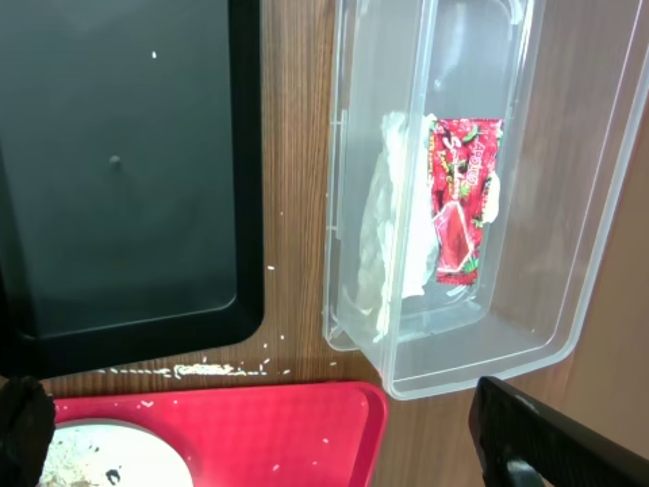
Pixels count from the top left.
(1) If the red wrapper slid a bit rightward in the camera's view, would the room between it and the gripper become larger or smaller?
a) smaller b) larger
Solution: b
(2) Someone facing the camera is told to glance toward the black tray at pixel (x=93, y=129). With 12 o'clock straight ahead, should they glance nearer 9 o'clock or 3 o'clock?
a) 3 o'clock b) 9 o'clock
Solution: a
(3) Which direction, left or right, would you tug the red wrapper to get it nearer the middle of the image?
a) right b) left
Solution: b
